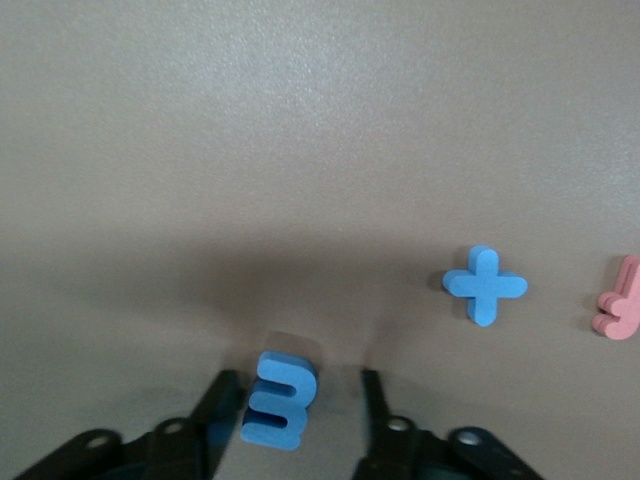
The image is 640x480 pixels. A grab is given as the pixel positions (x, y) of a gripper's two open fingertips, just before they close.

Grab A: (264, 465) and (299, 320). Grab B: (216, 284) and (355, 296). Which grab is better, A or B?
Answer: A

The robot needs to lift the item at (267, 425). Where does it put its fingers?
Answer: [[223, 384], [338, 408]]

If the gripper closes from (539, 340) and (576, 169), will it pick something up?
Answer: No

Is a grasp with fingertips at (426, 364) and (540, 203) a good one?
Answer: Yes

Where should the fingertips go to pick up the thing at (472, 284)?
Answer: [[432, 322], [526, 240]]

